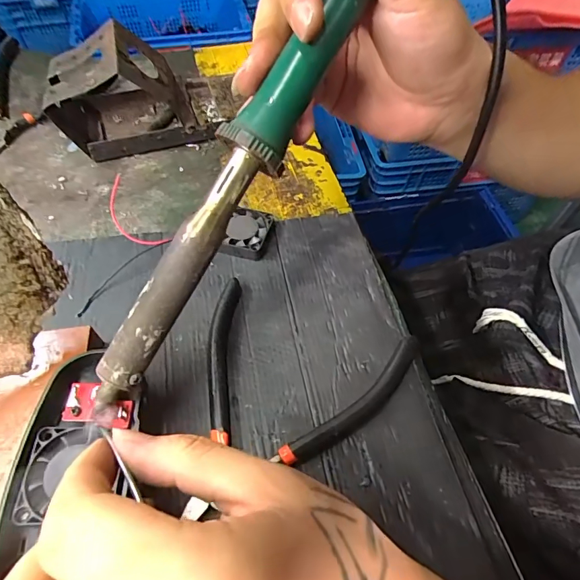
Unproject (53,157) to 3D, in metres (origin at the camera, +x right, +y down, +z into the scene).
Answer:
(-0.207, -0.116, 0.360)

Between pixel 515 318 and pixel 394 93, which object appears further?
pixel 515 318

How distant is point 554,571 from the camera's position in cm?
29.0

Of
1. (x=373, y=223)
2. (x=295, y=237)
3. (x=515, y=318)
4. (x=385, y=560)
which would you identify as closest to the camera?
(x=385, y=560)

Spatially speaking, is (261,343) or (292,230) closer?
(261,343)

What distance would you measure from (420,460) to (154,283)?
166 mm

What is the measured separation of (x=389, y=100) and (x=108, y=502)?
0.222m

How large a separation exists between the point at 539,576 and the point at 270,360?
25.3 cm

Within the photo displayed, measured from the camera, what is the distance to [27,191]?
0.337 metres

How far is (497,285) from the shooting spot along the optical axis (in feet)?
1.430

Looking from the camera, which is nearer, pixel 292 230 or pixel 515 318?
pixel 292 230

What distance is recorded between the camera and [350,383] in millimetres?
246

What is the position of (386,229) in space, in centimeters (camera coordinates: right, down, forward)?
(25.5, -15.9, 108.9)

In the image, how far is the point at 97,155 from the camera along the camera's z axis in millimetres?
351

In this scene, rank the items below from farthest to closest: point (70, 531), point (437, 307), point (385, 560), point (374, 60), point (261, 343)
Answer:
point (437, 307) → point (261, 343) → point (374, 60) → point (385, 560) → point (70, 531)

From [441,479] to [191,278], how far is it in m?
0.165

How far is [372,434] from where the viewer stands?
22.9 centimetres

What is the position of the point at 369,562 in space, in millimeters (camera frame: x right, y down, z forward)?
(24, 84, 126)

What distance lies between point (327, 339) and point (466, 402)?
188 millimetres

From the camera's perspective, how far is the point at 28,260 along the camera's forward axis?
20.2cm

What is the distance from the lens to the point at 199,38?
52.98 inches

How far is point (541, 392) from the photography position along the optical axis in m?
0.340

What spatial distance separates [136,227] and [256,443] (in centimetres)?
18.9
